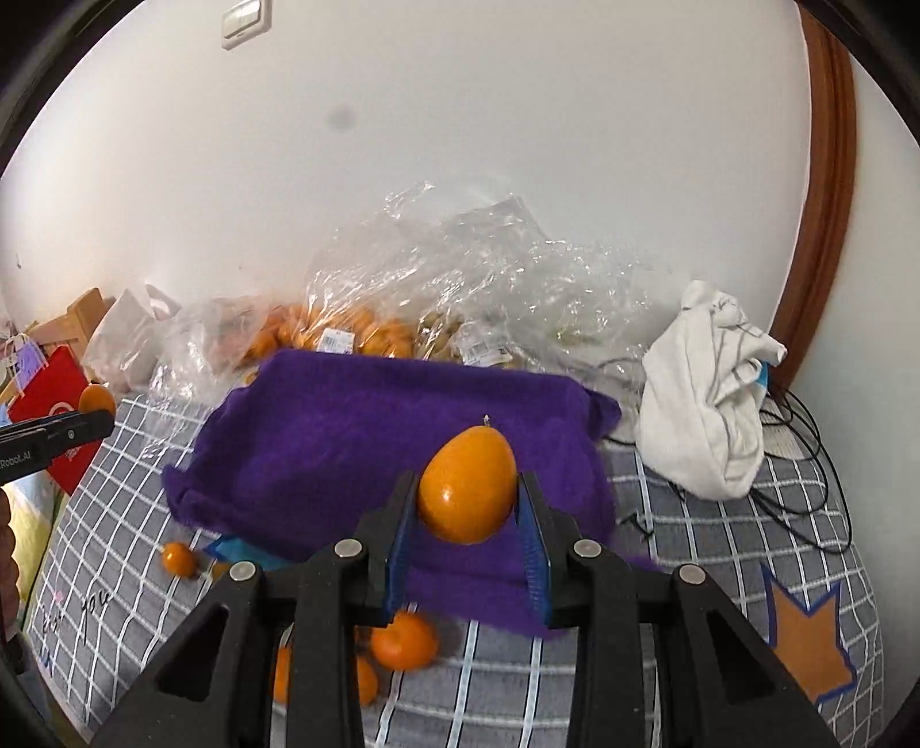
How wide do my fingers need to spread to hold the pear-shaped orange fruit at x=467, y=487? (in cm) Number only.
3.7

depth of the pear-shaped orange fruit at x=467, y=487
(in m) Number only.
0.104

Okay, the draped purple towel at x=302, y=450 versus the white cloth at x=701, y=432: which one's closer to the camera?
white cloth

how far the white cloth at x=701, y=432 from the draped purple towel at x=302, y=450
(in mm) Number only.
347

